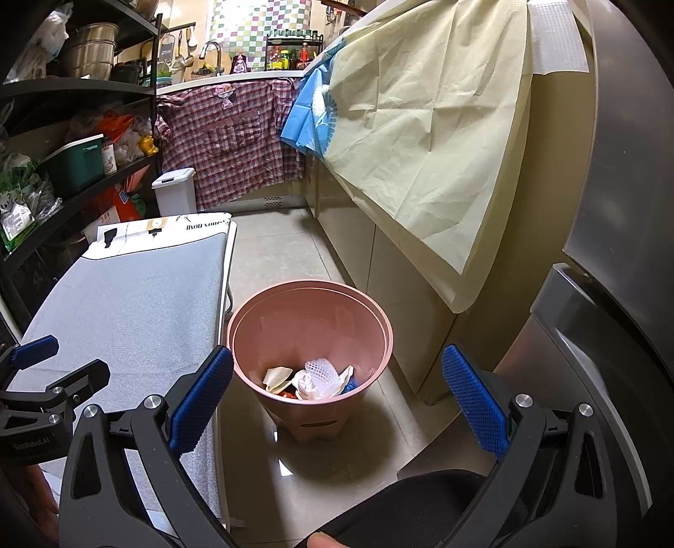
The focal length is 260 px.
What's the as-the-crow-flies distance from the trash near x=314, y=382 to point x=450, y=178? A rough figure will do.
approximately 44 cm

